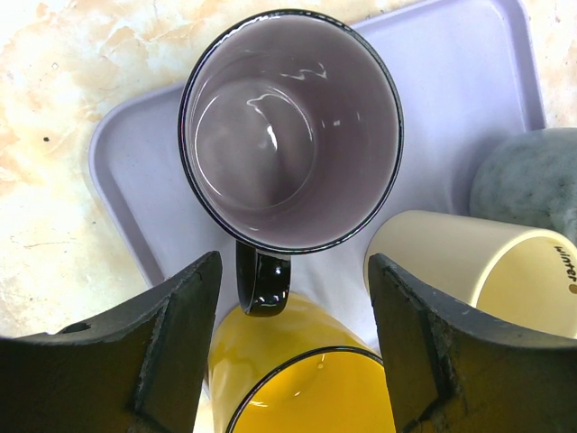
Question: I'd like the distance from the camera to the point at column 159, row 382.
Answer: roughly 8.4 cm

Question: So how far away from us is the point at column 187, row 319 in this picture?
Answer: roughly 10.6 cm

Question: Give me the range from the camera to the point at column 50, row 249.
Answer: roughly 18.6 cm

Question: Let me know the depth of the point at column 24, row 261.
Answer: roughly 18.3 cm

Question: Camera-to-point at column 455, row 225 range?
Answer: roughly 19.8 cm

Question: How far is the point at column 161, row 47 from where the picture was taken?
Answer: roughly 19.0 cm

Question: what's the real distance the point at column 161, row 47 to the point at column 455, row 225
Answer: roughly 19.0 cm

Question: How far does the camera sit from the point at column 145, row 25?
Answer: roughly 18.6 cm

